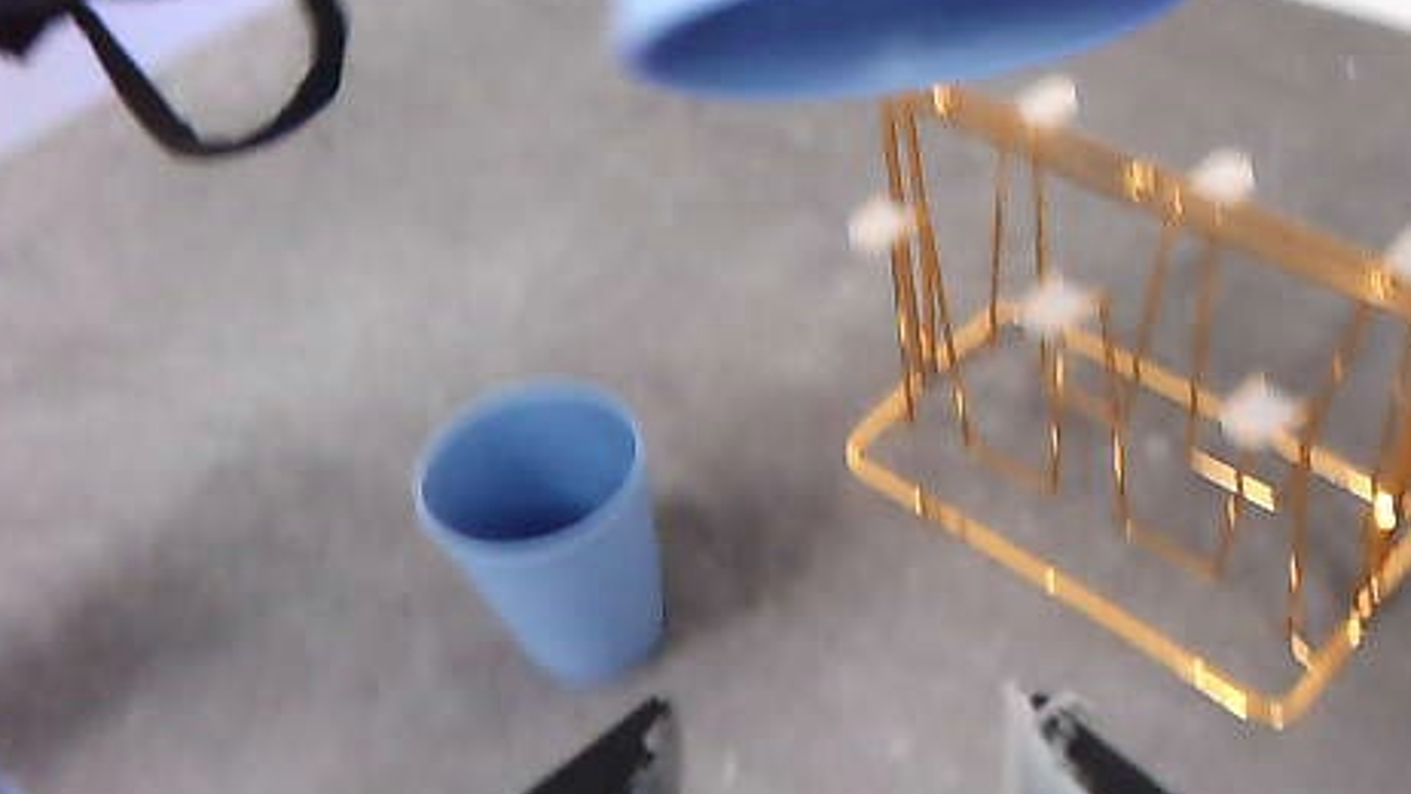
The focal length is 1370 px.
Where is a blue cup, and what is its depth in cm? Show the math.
Pixel: (532, 493)
Edge pixels: (517, 388), (562, 681)
Size in pixels = √((562 − 517)² + (681 − 388)²) = 296 px
Actual size ≈ 12.0 cm
Distance from the camera = focal length × actual size ÷ size in pixels = 1370 × 12.0 ÷ 296 = 55.5 cm
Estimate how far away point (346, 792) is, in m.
0.54
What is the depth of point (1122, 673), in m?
0.54
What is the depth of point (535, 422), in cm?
53.1
